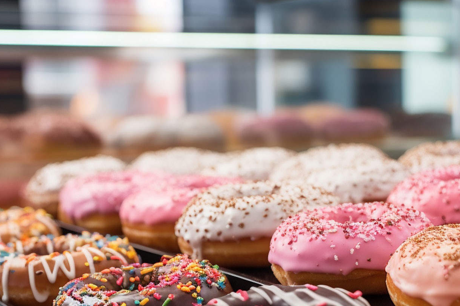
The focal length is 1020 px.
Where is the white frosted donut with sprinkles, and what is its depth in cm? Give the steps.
Pixel: (242, 220)
Endpoints: (178, 242), (327, 192)
Size in pixels = sqrt((327 - 178)**2 + (242 - 192)**2) = 157 px
Physical size ~ 9.0 cm
Depth = focal length * physical size / size in pixels = 1020 * 9.0 / 157 = 58.5 cm
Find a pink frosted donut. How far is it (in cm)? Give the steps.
Pixel: (342, 245)
Endpoints: (269, 261), (430, 225)
Size in pixels = sqrt((430 - 269)**2 + (261 - 225)**2) = 165 px
Physical size ~ 8.4 cm
Depth = focal length * physical size / size in pixels = 1020 * 8.4 / 165 = 51.9 cm
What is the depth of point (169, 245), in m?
0.66
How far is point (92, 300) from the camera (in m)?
0.49
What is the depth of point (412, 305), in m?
0.47
